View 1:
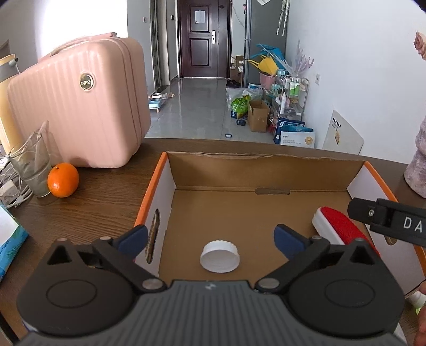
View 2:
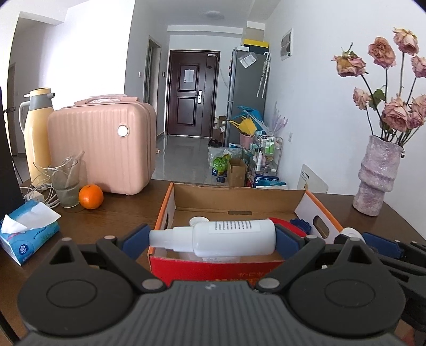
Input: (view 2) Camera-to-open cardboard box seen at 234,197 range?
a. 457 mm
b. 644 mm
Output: a
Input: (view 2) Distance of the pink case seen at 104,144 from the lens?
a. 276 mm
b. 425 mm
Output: b
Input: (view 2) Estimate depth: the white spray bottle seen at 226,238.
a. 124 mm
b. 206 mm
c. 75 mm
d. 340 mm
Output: a
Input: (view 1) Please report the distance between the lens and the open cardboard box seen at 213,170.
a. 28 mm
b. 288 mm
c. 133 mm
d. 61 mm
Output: b
